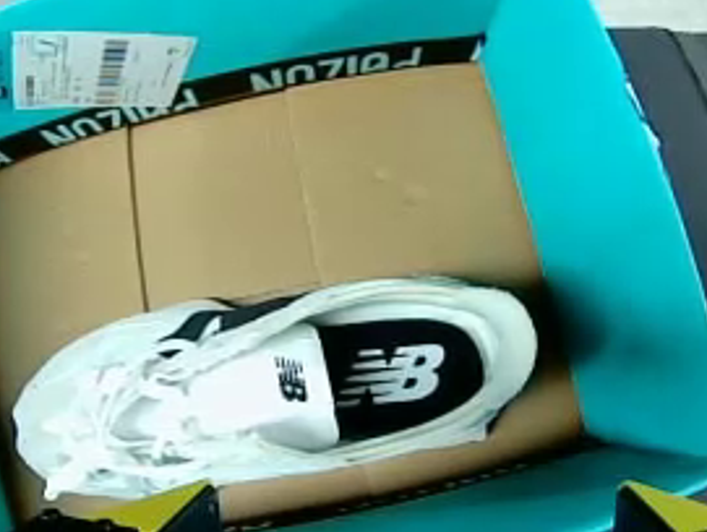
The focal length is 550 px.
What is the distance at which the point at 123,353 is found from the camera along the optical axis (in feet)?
0.849

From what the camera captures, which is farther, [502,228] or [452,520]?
[502,228]

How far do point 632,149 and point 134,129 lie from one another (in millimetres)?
318

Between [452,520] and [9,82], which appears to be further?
[9,82]

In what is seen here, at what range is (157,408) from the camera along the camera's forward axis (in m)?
0.239

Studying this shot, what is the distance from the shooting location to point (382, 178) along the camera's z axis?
13.86 inches

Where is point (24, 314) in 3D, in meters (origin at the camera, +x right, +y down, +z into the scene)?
(-0.231, 0.030, 0.332)

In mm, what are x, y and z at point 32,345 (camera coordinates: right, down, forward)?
(-222, 51, 328)

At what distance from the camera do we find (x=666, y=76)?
38.4cm

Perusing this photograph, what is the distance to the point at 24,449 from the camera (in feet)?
0.853

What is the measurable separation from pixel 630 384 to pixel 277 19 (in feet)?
0.899

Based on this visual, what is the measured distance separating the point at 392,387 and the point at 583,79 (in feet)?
0.590

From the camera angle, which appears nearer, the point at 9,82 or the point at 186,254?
the point at 9,82

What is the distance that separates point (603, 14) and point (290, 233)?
4.619ft

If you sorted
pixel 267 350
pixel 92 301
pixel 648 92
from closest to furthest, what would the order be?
pixel 267 350, pixel 92 301, pixel 648 92

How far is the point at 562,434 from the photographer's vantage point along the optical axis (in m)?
0.306

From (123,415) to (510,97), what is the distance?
289mm

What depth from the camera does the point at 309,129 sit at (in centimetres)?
36.0

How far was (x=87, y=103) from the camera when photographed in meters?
0.315

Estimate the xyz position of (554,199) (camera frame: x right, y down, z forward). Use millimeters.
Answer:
(113, -39, 296)

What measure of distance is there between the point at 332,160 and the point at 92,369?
0.197 metres

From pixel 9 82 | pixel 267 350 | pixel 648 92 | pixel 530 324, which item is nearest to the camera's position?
pixel 530 324

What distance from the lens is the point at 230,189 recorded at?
0.352 meters
